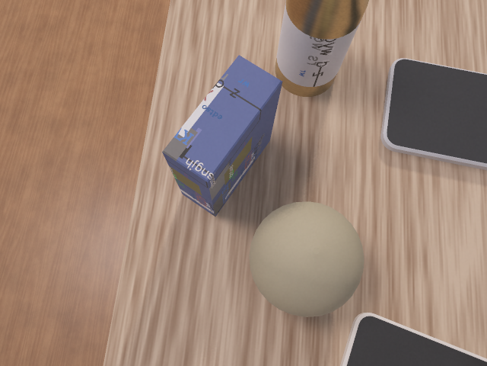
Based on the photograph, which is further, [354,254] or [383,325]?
[383,325]

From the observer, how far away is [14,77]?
1.106 m

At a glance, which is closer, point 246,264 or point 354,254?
point 354,254

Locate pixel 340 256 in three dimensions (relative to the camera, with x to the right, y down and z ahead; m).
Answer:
(0.050, 0.038, 0.213)

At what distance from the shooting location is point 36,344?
36.16 inches

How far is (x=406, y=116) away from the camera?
29.8 centimetres

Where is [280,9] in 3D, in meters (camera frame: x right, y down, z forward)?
(0.030, -0.140, 0.332)

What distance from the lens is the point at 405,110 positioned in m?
0.299

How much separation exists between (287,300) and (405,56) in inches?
8.62

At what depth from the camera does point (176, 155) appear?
205 mm

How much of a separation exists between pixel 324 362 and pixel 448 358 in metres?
0.076

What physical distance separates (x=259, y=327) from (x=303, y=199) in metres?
0.090

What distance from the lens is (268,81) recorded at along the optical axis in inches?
8.57

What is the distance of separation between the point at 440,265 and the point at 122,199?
0.858m

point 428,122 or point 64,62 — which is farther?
point 64,62

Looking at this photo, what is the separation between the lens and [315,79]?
0.938 ft

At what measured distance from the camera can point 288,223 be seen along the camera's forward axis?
0.726 ft
